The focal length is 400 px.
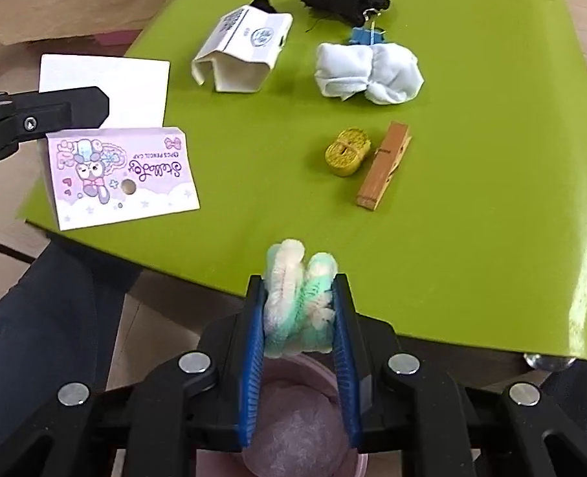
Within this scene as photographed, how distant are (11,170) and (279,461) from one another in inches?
40.09

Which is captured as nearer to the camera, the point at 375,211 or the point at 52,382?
the point at 375,211

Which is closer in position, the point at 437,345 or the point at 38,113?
the point at 38,113

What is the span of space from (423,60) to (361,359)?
0.265 meters

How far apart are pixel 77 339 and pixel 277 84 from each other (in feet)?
1.051

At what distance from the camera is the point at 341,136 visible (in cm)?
23.9

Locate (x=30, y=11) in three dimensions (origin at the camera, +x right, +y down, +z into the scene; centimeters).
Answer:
(-77.9, -63.3, 83.5)

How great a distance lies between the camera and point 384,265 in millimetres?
213

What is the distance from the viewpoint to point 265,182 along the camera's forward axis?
0.250 metres

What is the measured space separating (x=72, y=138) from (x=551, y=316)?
0.244 meters

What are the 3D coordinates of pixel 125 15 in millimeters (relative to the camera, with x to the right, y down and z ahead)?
(-413, -529, 796)

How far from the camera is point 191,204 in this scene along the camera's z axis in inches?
6.67

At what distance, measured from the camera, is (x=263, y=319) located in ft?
0.340

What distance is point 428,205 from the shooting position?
223mm

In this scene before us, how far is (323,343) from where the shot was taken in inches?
4.21

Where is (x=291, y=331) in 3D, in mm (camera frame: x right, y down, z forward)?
(-1, 25, 106)

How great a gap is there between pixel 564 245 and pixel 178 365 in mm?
218

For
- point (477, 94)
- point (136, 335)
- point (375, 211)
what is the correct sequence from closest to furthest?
point (375, 211)
point (477, 94)
point (136, 335)

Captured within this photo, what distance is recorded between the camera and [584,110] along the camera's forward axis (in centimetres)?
23.5

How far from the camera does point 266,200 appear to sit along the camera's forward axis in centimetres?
24.4

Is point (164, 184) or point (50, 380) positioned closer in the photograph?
point (164, 184)

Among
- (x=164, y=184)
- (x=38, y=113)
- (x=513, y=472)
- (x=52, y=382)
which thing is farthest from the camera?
(x=52, y=382)

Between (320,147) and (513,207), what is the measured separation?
129mm
